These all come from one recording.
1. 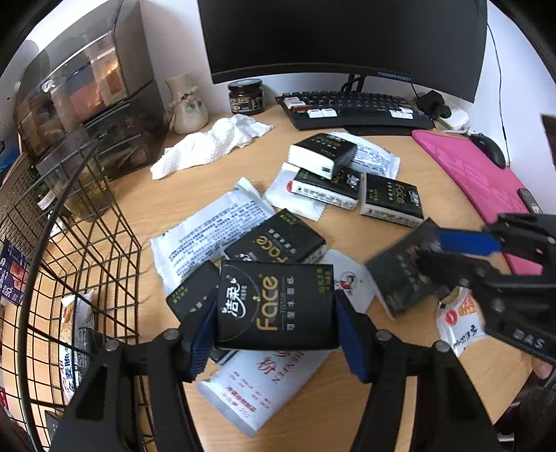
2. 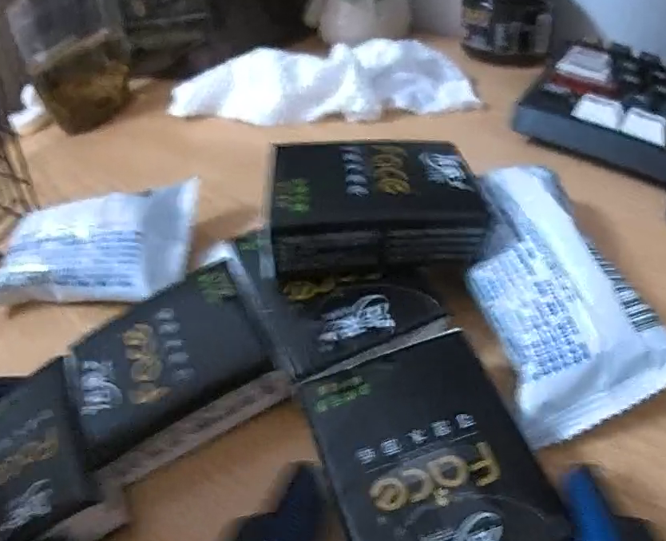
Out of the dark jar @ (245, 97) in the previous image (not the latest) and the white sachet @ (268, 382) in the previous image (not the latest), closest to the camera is the white sachet.
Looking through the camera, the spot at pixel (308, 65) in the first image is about 21.2 cm away.
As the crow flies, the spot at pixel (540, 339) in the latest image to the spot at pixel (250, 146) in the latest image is 19.6 cm.
